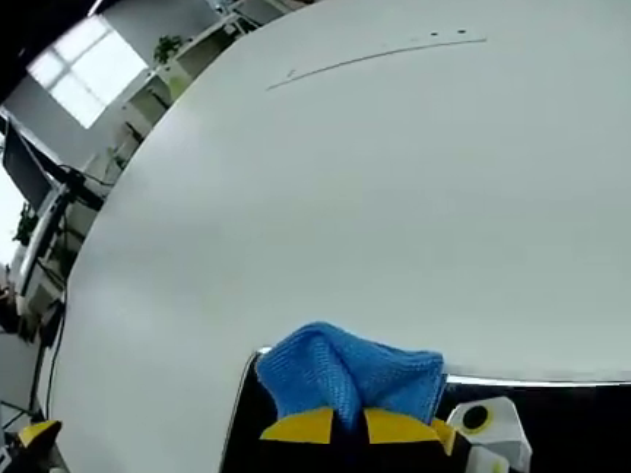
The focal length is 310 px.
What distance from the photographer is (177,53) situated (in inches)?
126.11

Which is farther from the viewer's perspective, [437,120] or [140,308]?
[140,308]

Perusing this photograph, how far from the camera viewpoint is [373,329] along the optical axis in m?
0.15

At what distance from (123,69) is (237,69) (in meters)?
4.80

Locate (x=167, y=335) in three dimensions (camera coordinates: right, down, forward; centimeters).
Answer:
(-12.4, 7.8, 22.3)

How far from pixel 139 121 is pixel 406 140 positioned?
4968 mm

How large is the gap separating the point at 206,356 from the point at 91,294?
12.14 inches

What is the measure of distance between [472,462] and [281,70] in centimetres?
51.4

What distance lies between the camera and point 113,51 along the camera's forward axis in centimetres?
339.6

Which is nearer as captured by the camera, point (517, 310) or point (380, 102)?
point (517, 310)

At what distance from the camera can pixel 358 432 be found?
0.299 feet

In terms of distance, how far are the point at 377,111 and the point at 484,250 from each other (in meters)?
0.17

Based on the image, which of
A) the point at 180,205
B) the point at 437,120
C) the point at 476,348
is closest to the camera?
the point at 476,348

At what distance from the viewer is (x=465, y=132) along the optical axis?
0.638ft

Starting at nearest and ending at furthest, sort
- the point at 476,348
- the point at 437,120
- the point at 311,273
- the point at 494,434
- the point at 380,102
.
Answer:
the point at 494,434 < the point at 476,348 < the point at 311,273 < the point at 437,120 < the point at 380,102

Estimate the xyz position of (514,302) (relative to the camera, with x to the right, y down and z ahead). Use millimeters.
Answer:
(94, 29, 120)

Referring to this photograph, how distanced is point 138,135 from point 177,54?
157.6cm

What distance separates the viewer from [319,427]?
87mm

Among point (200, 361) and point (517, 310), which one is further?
point (200, 361)

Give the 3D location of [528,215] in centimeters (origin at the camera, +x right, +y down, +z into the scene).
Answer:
(11.6, -1.5, 14.0)

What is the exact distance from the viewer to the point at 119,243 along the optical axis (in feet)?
1.26

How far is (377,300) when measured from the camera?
0.515 ft

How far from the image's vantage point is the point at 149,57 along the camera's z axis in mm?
3776
